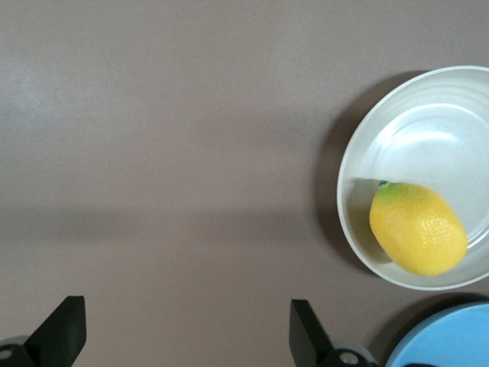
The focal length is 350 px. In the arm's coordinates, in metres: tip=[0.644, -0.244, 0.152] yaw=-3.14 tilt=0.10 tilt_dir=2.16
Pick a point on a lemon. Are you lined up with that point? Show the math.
Lemon: at (418, 229)
Spot straight below the gripper: (189, 222)
Offset right in the picture ≈ 0.177 m
Offset up in the picture ≈ 0.007 m, after correcting for the viewing angle (in raw pixels, the point is below the landing spot)
Picture right, in the arm's axes = (cos(yaw), sin(yaw)) = (cos(-3.14), sin(-3.14)) = (-1.000, -0.002)
Picture up, in the arm's axes = (-sin(yaw), cos(yaw)) = (0.002, -1.000)
Move = offset right × picture right + offset up × picture up = 0.177 × (-1.000, -0.002) + 0.007 × (0.002, -1.000) = (-0.177, -0.007) m
New position = tip + move = (0.644, -0.244) + (-0.177, -0.007) = (0.467, -0.251) m
Distance to move = √((-0.177)² + (-0.007)²) = 0.177 m
Lined up (within 0.02 m)? 0.177 ≥ 0.02, so no
